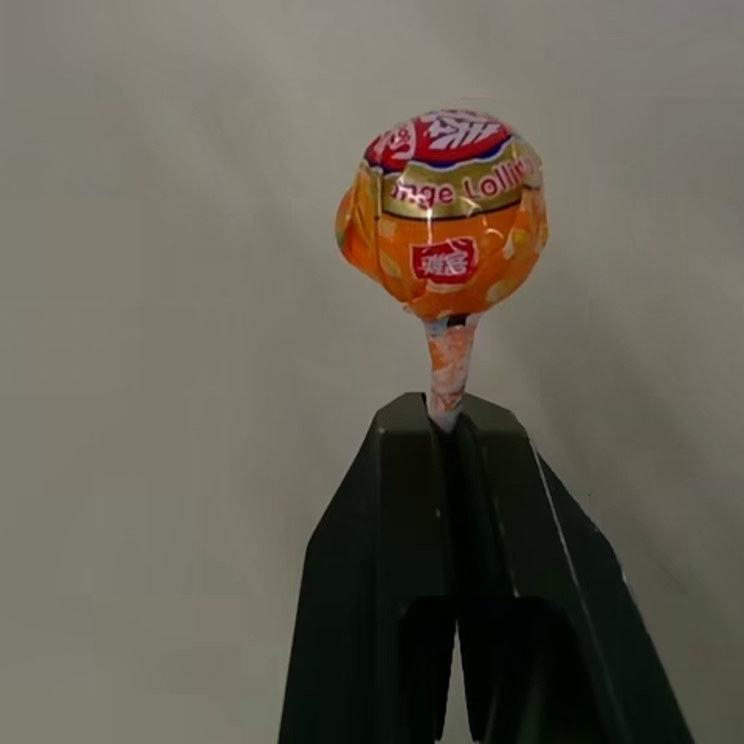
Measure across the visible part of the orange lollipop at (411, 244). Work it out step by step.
Real size ~ 2.7 cm
Edges: (338, 207), (510, 294)
Size in pixels = sqrt((510 - 338)**2 + (294 - 207)**2) = 193 px
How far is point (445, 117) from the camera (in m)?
0.084
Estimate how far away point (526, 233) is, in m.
0.078
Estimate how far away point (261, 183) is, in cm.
17.1
